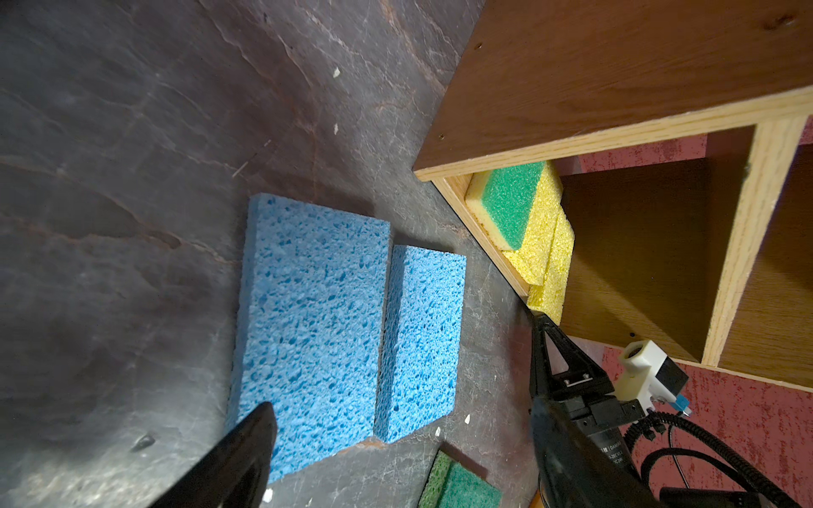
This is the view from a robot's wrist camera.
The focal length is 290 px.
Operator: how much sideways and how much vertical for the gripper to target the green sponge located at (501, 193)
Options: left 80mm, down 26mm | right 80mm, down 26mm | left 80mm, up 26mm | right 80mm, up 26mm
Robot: right 80mm, up 26mm
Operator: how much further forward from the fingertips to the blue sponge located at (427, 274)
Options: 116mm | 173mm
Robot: 116mm
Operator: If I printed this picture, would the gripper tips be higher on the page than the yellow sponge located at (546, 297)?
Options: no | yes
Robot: no
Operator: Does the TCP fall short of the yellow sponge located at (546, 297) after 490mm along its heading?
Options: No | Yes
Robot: No
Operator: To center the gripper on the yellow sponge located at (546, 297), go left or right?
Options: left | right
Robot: right
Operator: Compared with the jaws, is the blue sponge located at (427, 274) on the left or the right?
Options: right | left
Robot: right
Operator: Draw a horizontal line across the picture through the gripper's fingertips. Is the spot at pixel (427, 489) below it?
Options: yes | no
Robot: yes
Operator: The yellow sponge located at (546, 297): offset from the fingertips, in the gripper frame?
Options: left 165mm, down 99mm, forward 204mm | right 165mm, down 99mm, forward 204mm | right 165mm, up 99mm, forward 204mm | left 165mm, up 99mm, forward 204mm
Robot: right 165mm, down 99mm, forward 204mm
